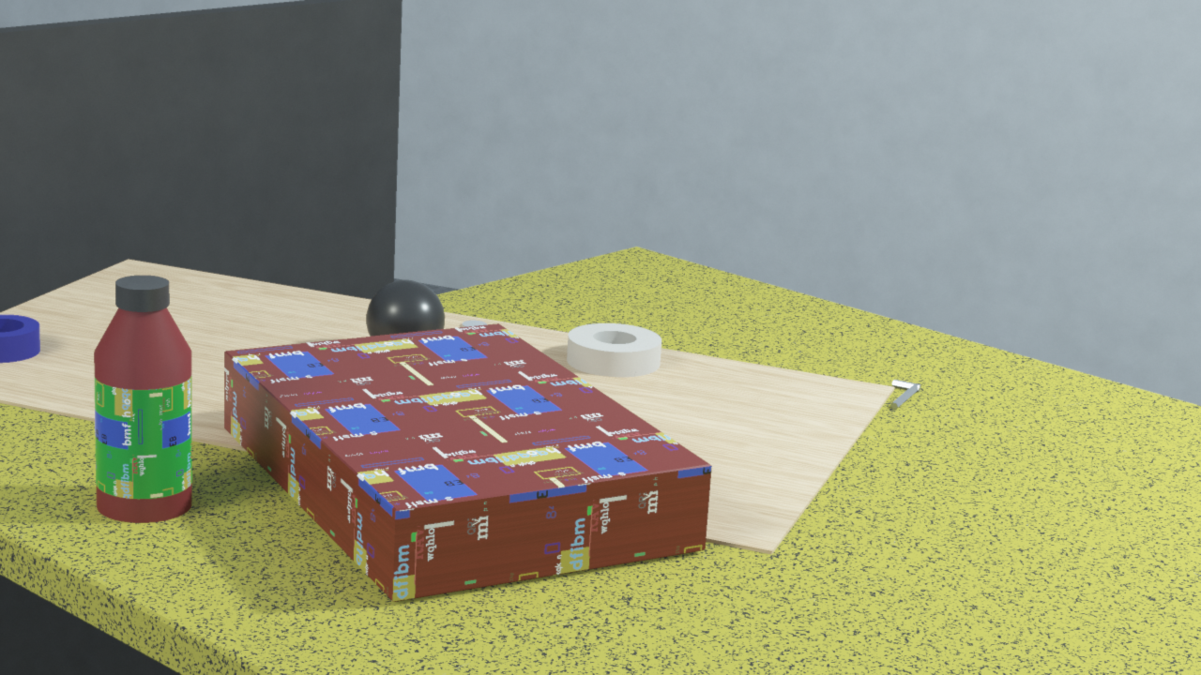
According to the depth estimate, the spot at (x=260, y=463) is 1.3 m from the camera.
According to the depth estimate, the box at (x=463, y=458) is 1.1 m from the camera.
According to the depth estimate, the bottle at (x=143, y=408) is 1.2 m from the camera.
